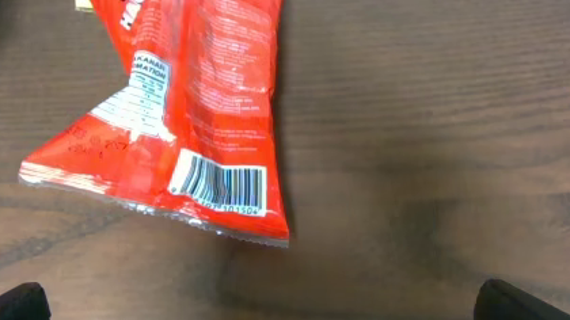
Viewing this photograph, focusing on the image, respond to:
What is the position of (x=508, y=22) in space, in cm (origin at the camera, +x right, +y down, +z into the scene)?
(13.2, -8.2, 26.9)

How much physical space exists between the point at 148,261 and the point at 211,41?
0.105 m

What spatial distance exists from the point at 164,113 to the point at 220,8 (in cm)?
7.0

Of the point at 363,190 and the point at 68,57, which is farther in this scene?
the point at 68,57

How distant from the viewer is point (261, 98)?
0.205m

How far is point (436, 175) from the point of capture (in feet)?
0.730

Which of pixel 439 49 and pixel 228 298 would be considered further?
pixel 439 49

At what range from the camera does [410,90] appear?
244 mm

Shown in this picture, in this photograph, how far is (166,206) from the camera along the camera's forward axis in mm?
166

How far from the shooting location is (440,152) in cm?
22.8

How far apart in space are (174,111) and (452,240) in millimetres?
138

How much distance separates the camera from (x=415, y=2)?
27.3cm

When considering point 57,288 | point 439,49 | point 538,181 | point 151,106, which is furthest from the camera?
point 439,49

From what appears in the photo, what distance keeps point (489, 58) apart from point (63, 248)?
24.6cm

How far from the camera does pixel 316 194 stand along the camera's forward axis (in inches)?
8.46

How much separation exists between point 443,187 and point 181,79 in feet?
0.442

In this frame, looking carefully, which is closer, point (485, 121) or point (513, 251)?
point (513, 251)

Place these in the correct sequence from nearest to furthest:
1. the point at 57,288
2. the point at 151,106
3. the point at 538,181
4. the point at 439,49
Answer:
the point at 151,106 < the point at 57,288 < the point at 538,181 < the point at 439,49

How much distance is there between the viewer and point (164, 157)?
16.7 centimetres

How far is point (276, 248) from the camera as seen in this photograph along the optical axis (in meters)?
0.202

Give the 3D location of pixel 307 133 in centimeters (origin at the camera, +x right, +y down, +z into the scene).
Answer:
(1.1, -1.4, 22.9)

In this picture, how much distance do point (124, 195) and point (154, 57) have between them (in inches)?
2.27

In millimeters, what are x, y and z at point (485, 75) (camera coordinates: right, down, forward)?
(111, -47, 251)
